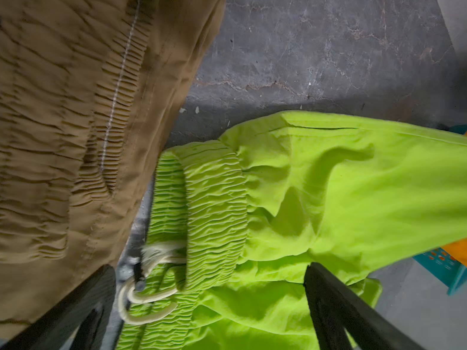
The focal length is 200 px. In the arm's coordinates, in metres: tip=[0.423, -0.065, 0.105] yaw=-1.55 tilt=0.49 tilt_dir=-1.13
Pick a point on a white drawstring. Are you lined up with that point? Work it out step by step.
White drawstring: pixel (137, 298)
Going straight down, the gripper lands at: (165, 206)
Gap right in the image ≈ -0.028 m
Gap up in the image ≈ -0.080 m
Image right, in the arm's axes = (cos(yaw), sin(yaw)) = (cos(-1.55), sin(-1.55)) = (0.021, -1.000)
Image up, in the arm's axes = (-sin(yaw), cos(yaw)) = (1.000, 0.021)
Move = gap right × image right + gap up × image up = -0.028 × (0.021, -1.000) + (-0.080) × (1.000, 0.021) = (-0.081, 0.026) m
New position = tip + move = (0.423, -0.065) + (-0.081, 0.026) = (0.342, -0.039) m
Length of the move = √((-0.081)² + 0.026²) = 0.085 m
Lined up (within 0.02 m)? 0.085 ≥ 0.02, so no
